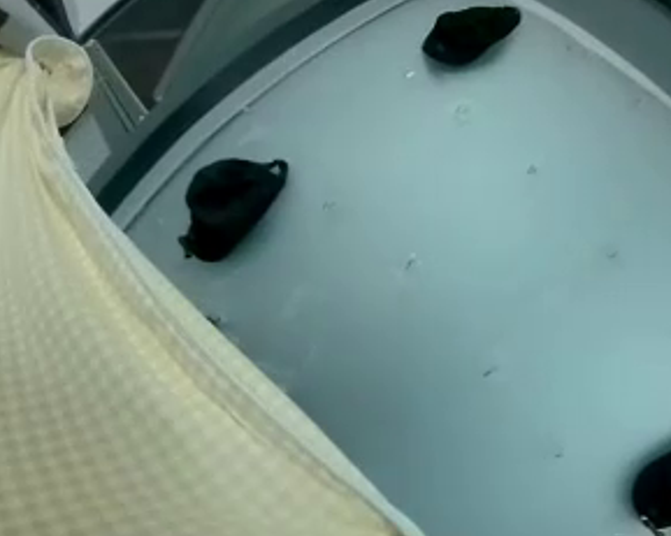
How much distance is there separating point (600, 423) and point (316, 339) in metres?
0.515

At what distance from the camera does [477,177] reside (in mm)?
629

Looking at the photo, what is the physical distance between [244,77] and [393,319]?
0.636 metres

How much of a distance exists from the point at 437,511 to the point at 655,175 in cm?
76.1

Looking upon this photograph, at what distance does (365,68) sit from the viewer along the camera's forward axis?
809 millimetres

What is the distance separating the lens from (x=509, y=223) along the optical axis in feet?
1.904

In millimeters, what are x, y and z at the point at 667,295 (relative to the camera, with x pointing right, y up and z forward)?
(564, -8, 446)

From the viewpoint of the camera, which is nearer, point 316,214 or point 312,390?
point 312,390

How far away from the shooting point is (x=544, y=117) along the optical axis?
0.632m

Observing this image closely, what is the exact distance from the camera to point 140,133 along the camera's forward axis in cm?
78.6

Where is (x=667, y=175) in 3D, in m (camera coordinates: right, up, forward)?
(0.614, 0.233, 0.514)

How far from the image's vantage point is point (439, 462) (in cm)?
48.8

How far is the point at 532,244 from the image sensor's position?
555 mm

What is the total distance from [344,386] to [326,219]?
315 millimetres

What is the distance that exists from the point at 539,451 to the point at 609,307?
0.277m

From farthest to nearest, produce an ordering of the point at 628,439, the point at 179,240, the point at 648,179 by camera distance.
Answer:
1. the point at 179,240
2. the point at 648,179
3. the point at 628,439

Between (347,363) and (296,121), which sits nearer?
(347,363)

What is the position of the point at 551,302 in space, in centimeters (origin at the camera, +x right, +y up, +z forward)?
(35.3, -4.1, 51.2)

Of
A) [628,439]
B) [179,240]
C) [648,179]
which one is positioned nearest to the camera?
[628,439]

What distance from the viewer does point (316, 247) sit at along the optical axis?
2.250ft

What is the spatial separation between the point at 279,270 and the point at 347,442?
13.53 inches

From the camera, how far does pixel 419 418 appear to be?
1.717ft

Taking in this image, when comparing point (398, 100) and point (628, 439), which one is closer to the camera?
point (628, 439)
